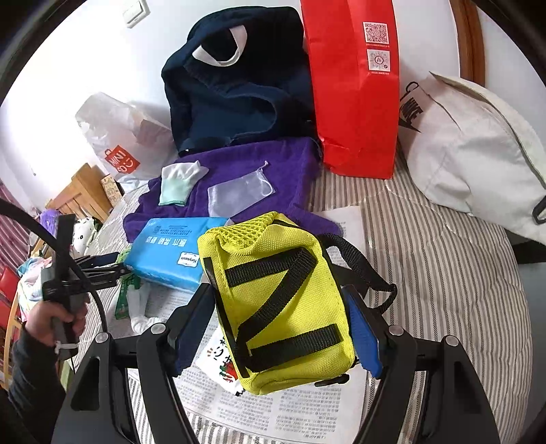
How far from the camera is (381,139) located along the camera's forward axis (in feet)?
0.790

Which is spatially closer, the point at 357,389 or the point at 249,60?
the point at 357,389

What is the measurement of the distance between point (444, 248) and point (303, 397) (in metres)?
0.226

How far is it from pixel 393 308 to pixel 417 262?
0.063m

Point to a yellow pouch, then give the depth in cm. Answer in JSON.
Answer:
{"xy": [276, 301], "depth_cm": 10.5}

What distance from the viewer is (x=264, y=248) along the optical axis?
0.112 metres

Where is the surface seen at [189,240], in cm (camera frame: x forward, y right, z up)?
(22.0, -9.8, -0.8)

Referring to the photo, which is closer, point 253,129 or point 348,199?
point 348,199

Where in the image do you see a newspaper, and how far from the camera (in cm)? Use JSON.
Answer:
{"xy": [307, 410], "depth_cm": 13.2}

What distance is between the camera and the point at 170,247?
22.1cm

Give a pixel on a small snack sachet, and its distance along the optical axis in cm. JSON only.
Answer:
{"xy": [222, 365], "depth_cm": 17.4}

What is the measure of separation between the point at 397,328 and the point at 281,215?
93 millimetres

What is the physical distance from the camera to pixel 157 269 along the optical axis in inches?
8.24

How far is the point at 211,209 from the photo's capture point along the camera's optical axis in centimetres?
32.6

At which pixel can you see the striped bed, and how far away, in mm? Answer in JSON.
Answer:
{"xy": [444, 273], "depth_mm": 177}

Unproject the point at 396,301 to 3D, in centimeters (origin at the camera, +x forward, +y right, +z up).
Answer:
(17.9, 11.9, -6.9)

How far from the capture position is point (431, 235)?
0.211 meters

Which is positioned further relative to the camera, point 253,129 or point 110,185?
point 110,185

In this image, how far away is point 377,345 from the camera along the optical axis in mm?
65

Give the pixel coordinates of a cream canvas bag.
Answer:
[471,150]

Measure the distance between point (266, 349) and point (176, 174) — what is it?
0.393 metres

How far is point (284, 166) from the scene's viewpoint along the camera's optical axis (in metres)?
0.361
